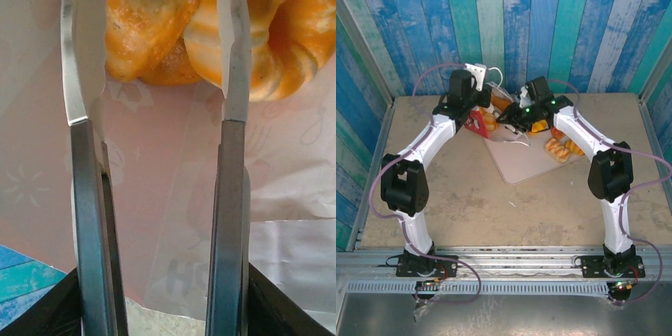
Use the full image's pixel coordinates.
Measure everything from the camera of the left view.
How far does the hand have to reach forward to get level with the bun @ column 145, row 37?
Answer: That'd be 10.9 centimeters.
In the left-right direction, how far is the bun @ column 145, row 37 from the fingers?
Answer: Roughly 1.1 centimeters to the left for the bun @ column 145, row 37.
